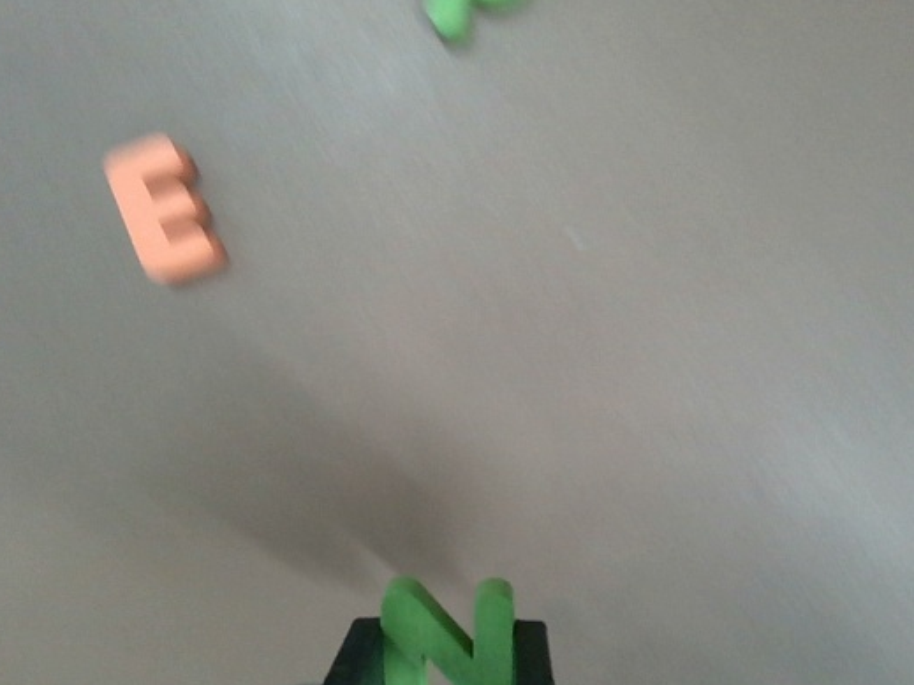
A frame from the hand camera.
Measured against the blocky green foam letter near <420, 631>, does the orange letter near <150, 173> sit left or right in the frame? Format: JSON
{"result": "left"}
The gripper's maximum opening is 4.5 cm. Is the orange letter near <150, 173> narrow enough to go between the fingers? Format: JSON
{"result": true}
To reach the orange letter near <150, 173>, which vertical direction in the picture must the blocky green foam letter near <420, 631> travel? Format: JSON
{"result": "up"}
